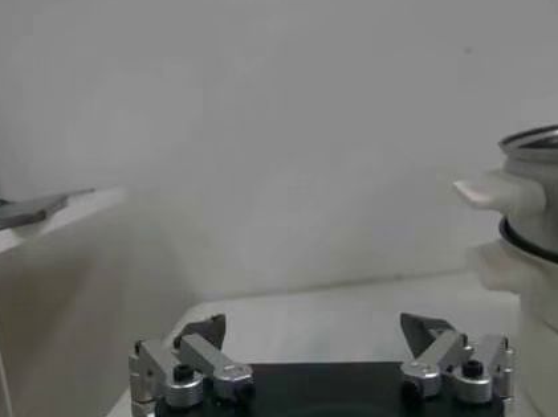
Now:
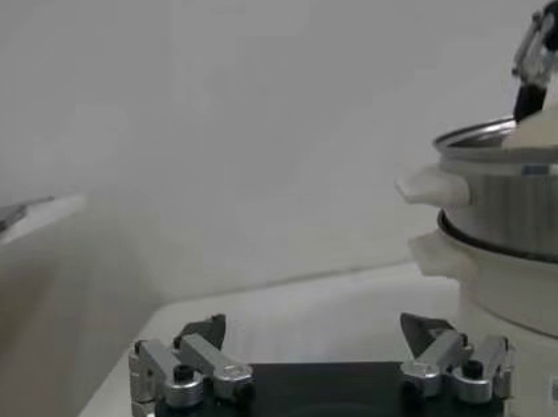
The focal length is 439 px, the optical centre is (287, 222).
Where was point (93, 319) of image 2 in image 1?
[127, 314]
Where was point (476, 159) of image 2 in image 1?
[552, 162]
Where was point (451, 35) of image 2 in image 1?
[512, 32]
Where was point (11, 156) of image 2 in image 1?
[55, 147]
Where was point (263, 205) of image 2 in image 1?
[303, 206]
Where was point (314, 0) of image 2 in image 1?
out of view
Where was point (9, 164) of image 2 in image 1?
[53, 155]
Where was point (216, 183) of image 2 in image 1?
[256, 181]
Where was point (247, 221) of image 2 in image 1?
[286, 222]
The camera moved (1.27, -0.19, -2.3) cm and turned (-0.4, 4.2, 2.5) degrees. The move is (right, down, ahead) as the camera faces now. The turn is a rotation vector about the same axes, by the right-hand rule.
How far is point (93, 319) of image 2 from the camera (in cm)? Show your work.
Match in image 1: (127, 314)
Lens distortion: small
With the camera's turn undone = (127, 314) rotated by (0.4, -4.2, -2.5) degrees = (94, 321)
Parallax in y = 321 - 319 = 2 px, too small to triangulate
Estimated depth ≈ 75.7 cm
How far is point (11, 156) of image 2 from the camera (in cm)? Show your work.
Match in image 1: (55, 147)
Lens distortion: small
With the camera's turn undone = (55, 147) rotated by (0.4, -4.2, -2.5) degrees = (8, 152)
Parallax in y = 152 - 156 = -4 px, too small to triangulate
Estimated depth ≈ 69.3 cm
